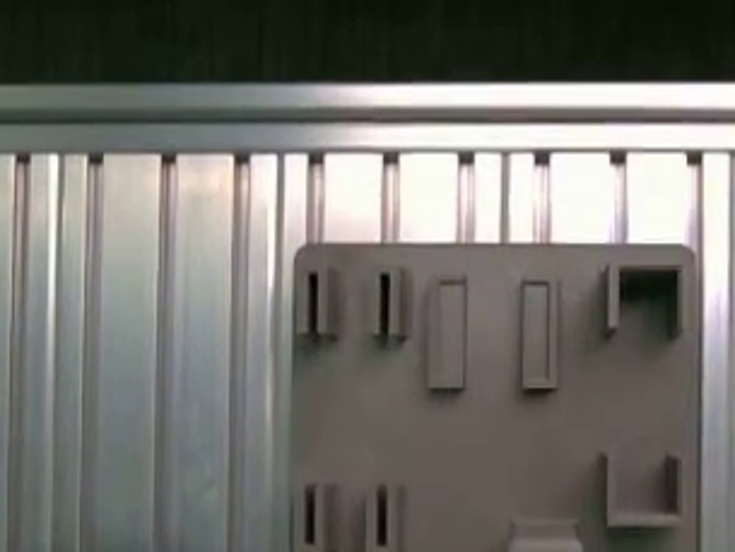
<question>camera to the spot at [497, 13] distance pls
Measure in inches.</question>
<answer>52.9 inches</answer>
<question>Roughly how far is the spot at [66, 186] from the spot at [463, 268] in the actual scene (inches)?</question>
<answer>8.6 inches</answer>
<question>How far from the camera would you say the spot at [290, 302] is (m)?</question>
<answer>0.515 meters</answer>
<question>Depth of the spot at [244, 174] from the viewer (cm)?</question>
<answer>53.0 centimeters</answer>
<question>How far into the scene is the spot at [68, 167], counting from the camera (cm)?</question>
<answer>54.9 centimeters</answer>
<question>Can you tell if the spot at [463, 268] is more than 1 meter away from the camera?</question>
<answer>Nope</answer>
